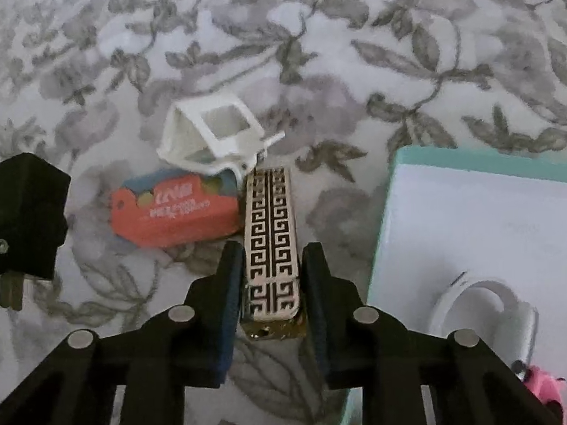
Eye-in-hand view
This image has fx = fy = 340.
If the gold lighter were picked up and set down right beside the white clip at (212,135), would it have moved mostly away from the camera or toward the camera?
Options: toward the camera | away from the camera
away from the camera
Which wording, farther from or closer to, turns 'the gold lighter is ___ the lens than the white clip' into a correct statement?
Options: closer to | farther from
closer to
